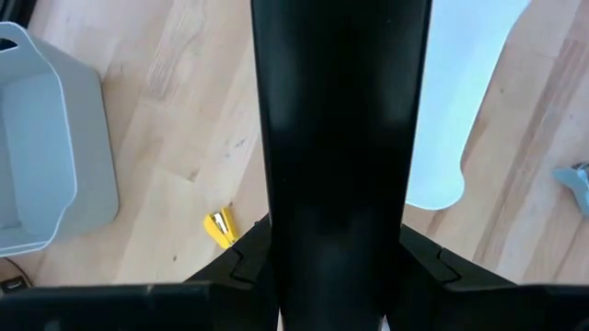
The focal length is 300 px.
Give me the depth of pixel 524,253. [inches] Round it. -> 11
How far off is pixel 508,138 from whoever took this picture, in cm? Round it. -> 27
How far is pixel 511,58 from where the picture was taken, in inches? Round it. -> 11
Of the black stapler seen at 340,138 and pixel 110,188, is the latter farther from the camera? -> Yes
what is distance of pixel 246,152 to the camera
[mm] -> 305
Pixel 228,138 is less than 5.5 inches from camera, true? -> No
